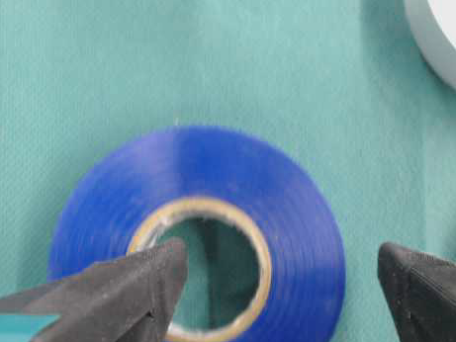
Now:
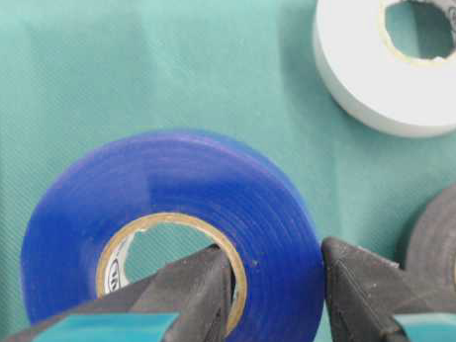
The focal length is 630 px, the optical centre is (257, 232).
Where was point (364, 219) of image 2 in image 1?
[454, 215]
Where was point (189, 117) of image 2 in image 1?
[241, 69]
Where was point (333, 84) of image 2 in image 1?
[431, 38]
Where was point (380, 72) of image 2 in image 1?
out of view
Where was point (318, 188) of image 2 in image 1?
[398, 171]
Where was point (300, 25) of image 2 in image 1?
out of view
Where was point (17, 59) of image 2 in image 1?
out of view
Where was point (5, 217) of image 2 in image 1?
out of view
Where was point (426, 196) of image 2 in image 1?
out of view
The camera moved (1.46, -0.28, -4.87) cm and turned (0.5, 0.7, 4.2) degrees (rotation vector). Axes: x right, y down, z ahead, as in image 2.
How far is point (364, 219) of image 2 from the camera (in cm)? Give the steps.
Same point in image 1: (454, 215)
Lens distortion: small
With the camera's turn undone = (454, 215) rotated by (-0.5, -0.7, -4.2) degrees = (444, 207)
Shift in x = 444 − 364 = 80 px
Pixels from centre = 444 − 257 = 187 px
Depth = (focal length × move right − pixels from centre × move ahead) / shift = (630 × 1.46 − 187 × (-4.87)) / 80 = (919.8 − (-910.69)) / 80 = 1830.49 / 80 = 22.9 cm
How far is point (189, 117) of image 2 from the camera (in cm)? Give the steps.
Same point in image 1: (241, 69)
Lens distortion: small
With the camera's turn undone = (241, 69) rotated by (-0.5, -0.7, -4.2) degrees = (222, 77)
Shift in y = 77 − 117 = -40 px
Pixels from centre = 77 − 232 = -155 px
Depth = (focal length × move down − pixels from centre × move ahead) / shift = (630 × (-0.28) − (-155) × (-4.87)) / (-40) = (-176.4 − 754.85) / (-40) = -931.25 / (-40) = 23.3 cm
